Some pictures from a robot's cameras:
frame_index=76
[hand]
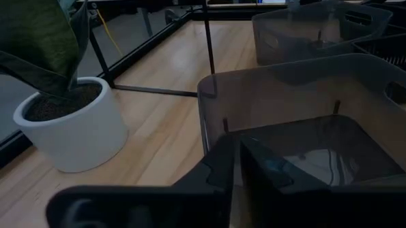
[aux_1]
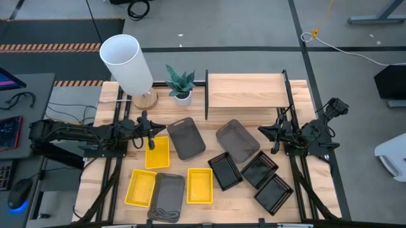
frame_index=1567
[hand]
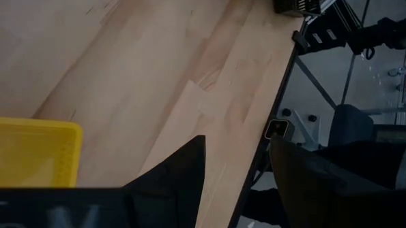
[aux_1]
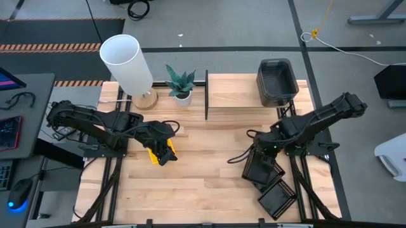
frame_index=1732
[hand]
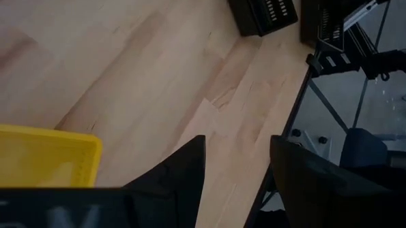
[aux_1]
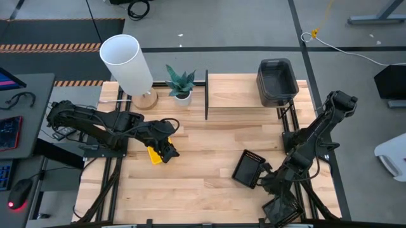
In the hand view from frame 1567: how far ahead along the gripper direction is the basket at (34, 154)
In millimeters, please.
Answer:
107 millimetres
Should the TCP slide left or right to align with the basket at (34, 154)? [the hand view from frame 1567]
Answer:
left
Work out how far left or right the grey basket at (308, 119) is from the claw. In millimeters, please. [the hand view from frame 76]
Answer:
106 millimetres to the right
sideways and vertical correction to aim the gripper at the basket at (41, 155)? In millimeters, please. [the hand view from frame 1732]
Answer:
205 millimetres to the left; 76 millimetres down
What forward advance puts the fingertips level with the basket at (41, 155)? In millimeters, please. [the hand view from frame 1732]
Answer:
108 millimetres
